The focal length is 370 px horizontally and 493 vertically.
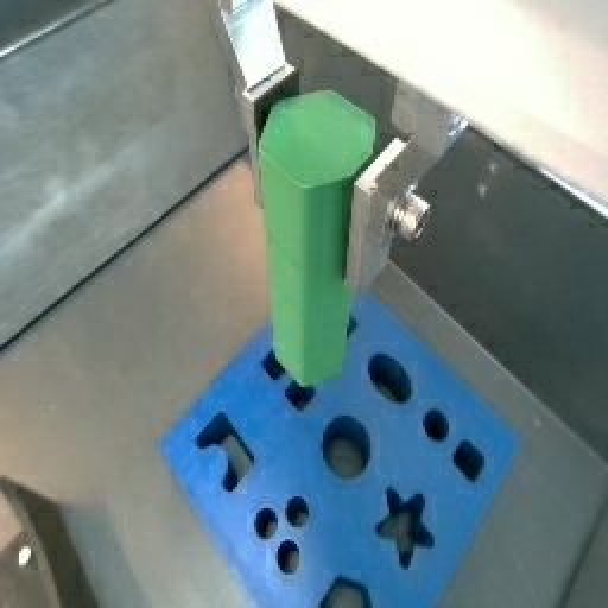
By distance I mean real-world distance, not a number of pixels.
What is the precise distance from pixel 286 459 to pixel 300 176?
9.90 inches

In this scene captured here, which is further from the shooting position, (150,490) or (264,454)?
(150,490)

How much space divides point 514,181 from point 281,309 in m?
0.310

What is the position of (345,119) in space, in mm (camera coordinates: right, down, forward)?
(16, -46, 124)

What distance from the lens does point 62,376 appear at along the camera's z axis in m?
0.420

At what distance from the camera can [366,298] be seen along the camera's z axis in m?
0.394

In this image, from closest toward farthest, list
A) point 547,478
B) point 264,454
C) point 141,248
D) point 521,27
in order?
1. point 521,27
2. point 264,454
3. point 547,478
4. point 141,248

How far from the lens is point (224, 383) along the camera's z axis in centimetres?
35.8

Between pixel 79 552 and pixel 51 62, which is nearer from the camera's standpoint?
pixel 79 552

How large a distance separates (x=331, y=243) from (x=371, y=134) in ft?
0.097

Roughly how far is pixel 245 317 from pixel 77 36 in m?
0.385

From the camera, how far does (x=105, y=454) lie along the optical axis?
382 millimetres

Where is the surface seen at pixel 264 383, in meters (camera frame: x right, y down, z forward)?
(-0.031, 0.057, 0.356)

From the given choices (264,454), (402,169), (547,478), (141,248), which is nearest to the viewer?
(402,169)

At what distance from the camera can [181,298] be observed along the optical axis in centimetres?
46.2

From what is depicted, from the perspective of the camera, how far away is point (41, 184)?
0.482m

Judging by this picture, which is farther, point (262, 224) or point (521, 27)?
point (262, 224)

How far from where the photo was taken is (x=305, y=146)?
0.118 metres

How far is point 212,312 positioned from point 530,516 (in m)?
0.369

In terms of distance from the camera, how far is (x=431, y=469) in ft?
1.043

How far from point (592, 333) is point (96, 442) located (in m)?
0.499

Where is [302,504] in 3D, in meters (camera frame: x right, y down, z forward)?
(0.005, 0.130, 0.318)

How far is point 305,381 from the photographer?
0.180 metres
